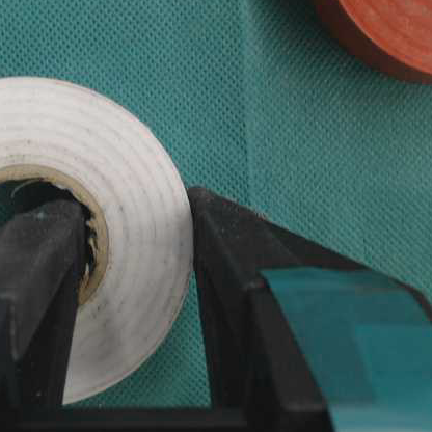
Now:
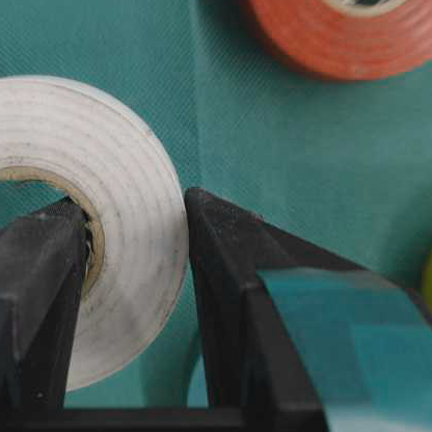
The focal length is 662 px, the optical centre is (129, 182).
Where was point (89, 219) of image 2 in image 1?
moved
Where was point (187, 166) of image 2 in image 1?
[231, 190]
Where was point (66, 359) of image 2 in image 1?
on the gripper
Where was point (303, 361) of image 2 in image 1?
on the gripper
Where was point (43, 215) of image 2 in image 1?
on the gripper
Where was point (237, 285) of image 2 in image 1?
on the gripper
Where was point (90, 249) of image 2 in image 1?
moved
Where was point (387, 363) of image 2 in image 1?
on the gripper
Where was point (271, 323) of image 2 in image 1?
on the gripper
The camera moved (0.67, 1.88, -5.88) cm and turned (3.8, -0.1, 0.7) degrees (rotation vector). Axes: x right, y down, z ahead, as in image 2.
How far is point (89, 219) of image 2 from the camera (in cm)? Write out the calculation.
Same point in image 1: it moved, so can't triangulate
Estimated depth ≈ 14.1 cm
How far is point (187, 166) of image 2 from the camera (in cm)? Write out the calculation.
Same point in image 1: (231, 190)
Lens distortion: small
Without the rotation = (231, 190) rotated by (-3.8, 0.1, -0.7) degrees = (233, 233)
Disparity in y = 233 − 166 = 67 px
Pixels from centre = 233 − 182 = 51 px
Depth = (focal length × move down − pixels from centre × move ahead) / disparity = (662 × 1.88 − 51 × (-5.88)) / 67 = (1244.56 − (-299.88)) / 67 = 1544.44 / 67 = 23.1 cm
